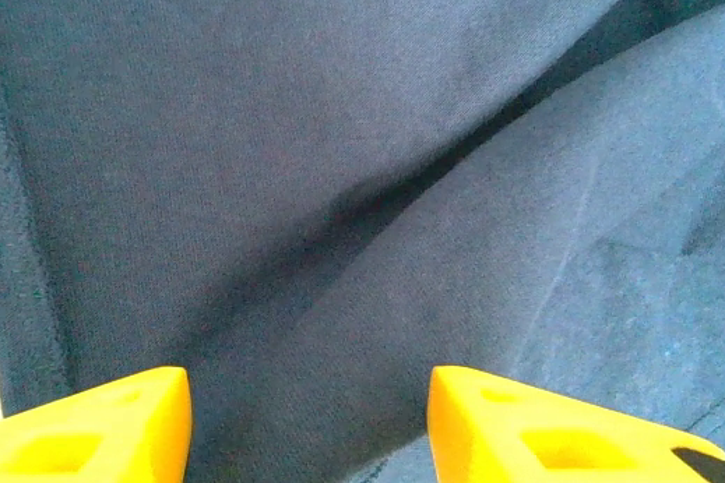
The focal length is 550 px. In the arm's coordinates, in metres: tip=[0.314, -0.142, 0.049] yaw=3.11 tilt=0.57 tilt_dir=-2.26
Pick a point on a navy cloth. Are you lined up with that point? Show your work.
Navy cloth: at (315, 127)
Spot straight below the gripper: (300, 387)
Gap right in the picture ≈ 0.013 m
Gap up in the picture ≈ 0.048 m
Picture right, in the arm's axes = (cos(yaw), sin(yaw)) = (cos(3.11), sin(3.11)) = (-1.000, 0.032)
Picture up, in the arm's axes = (-sin(yaw), cos(yaw)) = (-0.032, -1.000)
Move = gap right · picture right + gap up · picture up = 0.013 · (-1.000, 0.032) + 0.048 · (-0.032, -1.000) = (-0.015, -0.048) m
New position = tip + move = (0.314, -0.142) + (-0.015, -0.048) = (0.299, -0.190) m
Length of the move = √((-0.015)² + (-0.048)²) = 0.050 m
Lined up (within 0.02 m)? 0.050 ≥ 0.02, so no
